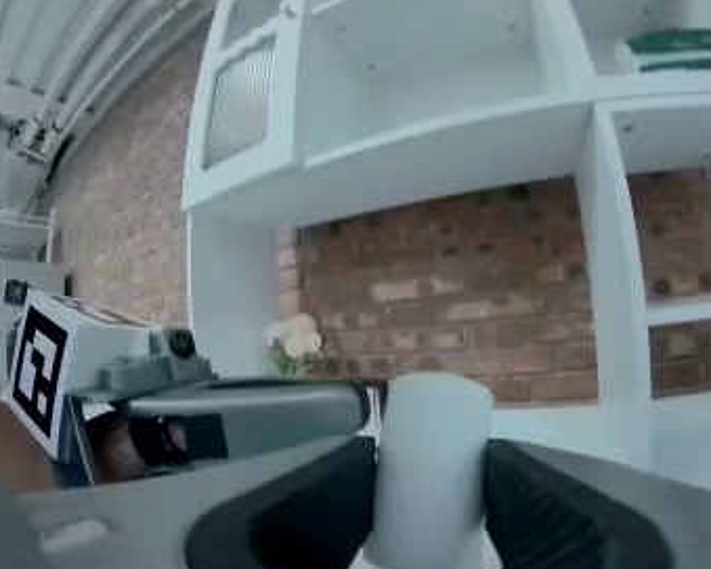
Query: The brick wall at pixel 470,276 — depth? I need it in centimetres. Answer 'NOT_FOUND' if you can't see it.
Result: 65.2 cm
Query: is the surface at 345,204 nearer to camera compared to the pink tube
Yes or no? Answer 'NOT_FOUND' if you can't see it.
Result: NOT_FOUND
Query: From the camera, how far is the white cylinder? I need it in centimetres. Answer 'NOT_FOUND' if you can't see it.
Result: 10.3 cm
